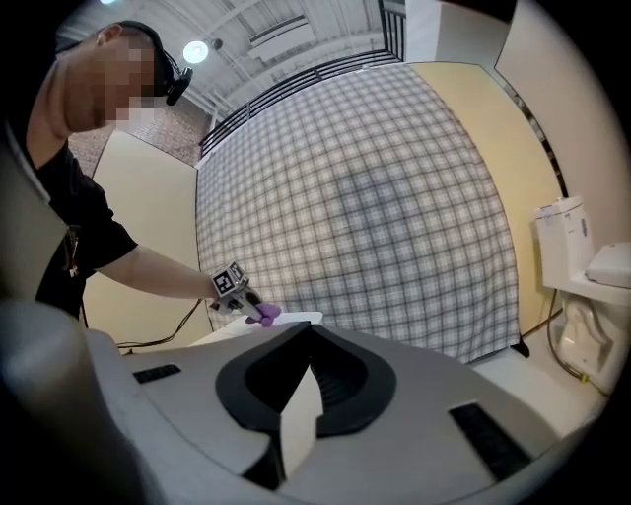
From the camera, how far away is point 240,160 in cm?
85.8

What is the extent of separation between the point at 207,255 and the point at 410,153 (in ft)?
4.640

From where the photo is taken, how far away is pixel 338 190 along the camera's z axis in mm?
626

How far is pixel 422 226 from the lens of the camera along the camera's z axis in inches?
20.17

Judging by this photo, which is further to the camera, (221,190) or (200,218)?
(200,218)

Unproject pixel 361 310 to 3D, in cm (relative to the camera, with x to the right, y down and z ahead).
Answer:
(18.9, 25.1, 58.0)

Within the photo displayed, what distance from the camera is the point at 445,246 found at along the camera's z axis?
47.8 centimetres

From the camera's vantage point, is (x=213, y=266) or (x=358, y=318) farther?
(x=213, y=266)

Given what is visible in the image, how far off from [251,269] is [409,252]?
77.4 cm

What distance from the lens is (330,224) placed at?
0.634 m

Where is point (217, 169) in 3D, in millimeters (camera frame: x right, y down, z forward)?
(-785, -644, 975)

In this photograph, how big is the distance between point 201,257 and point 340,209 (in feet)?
3.738

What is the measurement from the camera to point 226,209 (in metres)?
0.893

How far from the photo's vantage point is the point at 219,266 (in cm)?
92.1

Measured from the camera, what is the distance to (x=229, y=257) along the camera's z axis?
0.868 metres

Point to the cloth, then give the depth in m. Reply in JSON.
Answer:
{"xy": [266, 313], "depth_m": 0.399}

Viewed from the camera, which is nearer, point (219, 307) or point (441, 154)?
point (219, 307)

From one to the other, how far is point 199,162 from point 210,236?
259.3 cm
